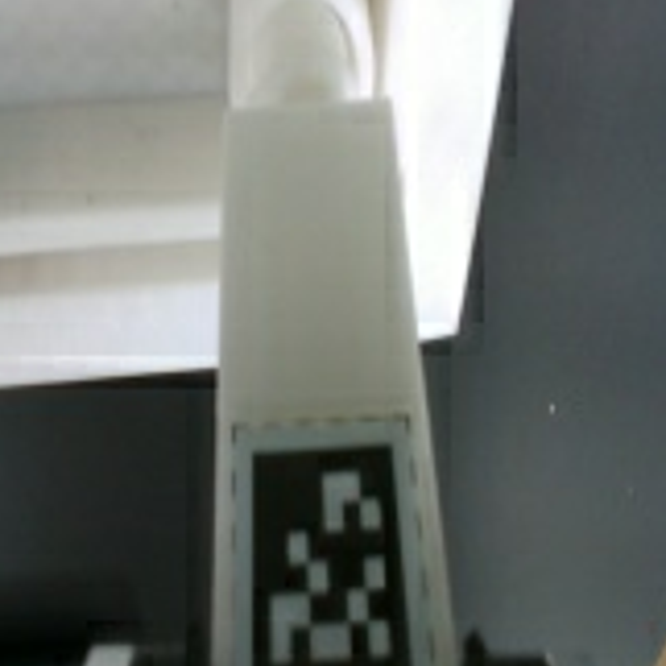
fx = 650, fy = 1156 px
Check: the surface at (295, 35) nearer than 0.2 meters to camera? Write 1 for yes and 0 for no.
1
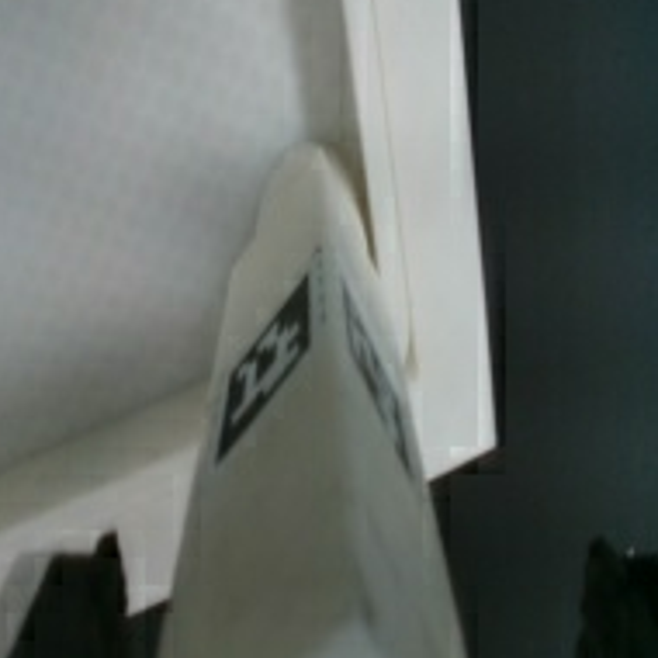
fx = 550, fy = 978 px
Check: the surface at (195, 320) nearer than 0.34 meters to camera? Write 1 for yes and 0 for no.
1
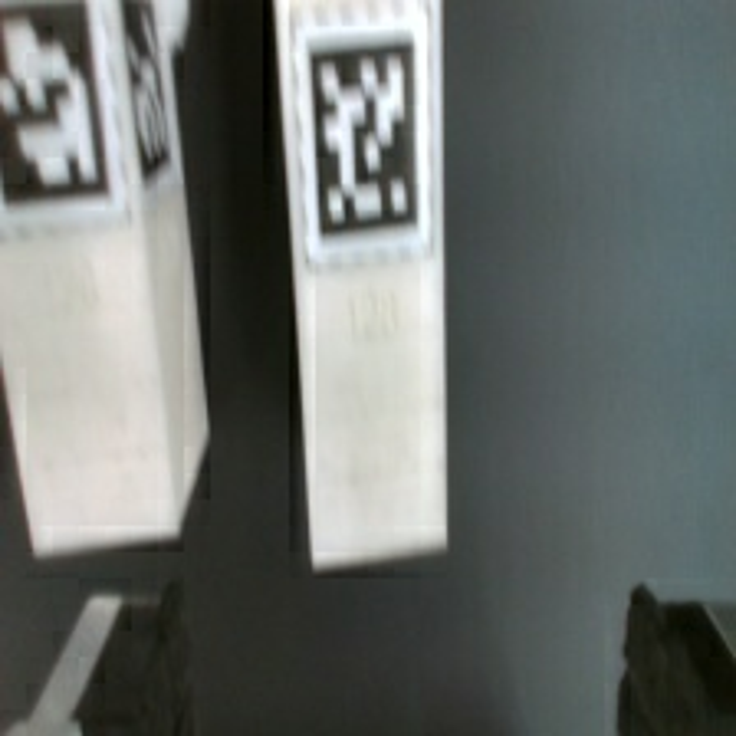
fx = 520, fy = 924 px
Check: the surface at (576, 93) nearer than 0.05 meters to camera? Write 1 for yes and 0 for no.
0
